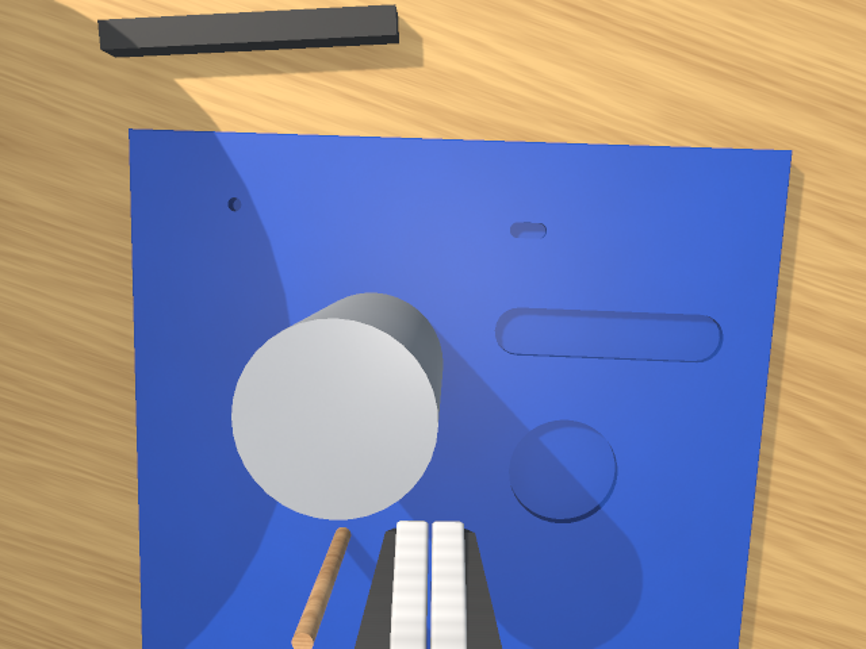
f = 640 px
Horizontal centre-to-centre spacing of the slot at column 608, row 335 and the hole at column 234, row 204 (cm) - 13.1 cm
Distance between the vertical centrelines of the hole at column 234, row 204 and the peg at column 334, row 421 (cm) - 6.9 cm
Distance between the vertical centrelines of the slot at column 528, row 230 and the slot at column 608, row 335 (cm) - 4.4 cm
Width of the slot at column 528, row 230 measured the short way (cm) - 0.5 cm
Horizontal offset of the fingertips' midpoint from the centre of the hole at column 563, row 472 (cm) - 5.0 cm
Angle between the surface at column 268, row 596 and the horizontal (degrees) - 0 deg
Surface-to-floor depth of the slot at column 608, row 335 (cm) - 0.3 cm
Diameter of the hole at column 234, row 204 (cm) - 0.5 cm
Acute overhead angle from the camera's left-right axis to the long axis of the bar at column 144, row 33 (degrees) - 2 deg
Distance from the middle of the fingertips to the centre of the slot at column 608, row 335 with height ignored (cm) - 5.9 cm
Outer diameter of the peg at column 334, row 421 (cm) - 4.8 cm
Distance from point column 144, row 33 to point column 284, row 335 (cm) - 12.6 cm
